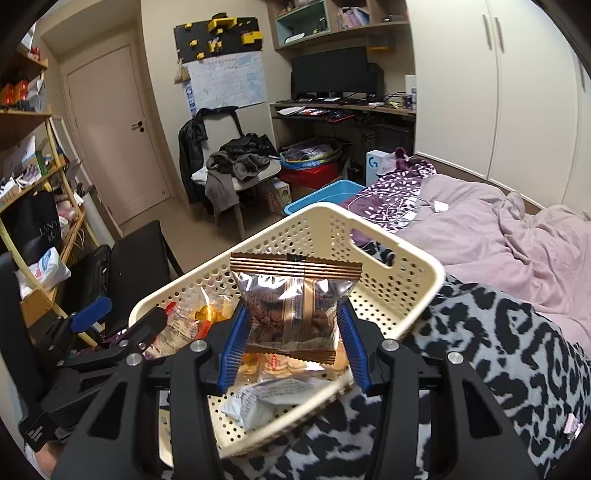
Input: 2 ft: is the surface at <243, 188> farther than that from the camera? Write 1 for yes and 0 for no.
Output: 1
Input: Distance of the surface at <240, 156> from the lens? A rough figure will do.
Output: approx. 4 ft
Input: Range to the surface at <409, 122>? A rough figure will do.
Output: approx. 4 ft
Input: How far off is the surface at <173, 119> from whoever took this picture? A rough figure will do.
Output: approx. 5 ft
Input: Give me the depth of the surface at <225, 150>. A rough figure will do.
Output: approx. 4 ft
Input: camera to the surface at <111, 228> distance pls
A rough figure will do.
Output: approx. 4 ft
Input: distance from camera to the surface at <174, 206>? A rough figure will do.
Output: approx. 7 ft
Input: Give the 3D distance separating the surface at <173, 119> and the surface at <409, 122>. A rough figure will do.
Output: approx. 6 ft
